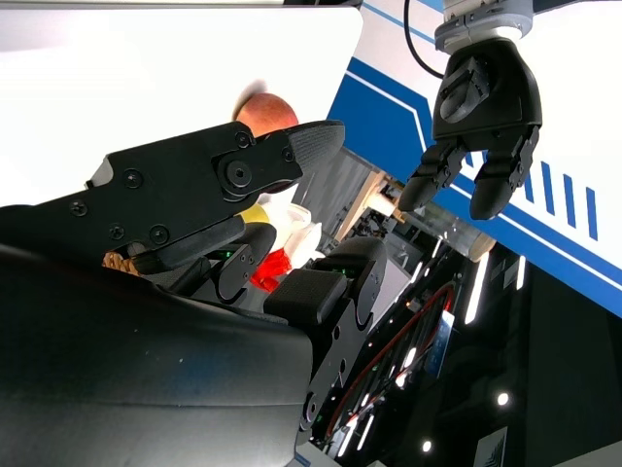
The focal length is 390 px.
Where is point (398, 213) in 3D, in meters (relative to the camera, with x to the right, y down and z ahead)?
(0.326, -0.087, 1.472)

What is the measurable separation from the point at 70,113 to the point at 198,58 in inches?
4.36

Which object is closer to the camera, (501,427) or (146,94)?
(146,94)

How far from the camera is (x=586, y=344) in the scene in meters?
2.872

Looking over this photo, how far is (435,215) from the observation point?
1461 millimetres

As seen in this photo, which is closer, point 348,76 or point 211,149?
point 211,149

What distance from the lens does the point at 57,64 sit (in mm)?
200

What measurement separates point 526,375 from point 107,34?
3690 millimetres

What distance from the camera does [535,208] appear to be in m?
1.051

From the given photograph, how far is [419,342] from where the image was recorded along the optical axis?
431.3 centimetres

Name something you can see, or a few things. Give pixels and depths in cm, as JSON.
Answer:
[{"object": "apple", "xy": [267, 109], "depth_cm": 39.2}]

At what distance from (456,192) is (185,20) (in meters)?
1.020

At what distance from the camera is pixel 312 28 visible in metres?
0.432

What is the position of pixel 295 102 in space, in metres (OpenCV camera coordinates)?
(-0.024, -0.179, 0.513)

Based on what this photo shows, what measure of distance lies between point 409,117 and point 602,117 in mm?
457

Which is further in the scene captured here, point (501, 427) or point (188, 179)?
point (501, 427)

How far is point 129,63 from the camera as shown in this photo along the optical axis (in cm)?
24.0

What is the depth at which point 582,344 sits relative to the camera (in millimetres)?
2894
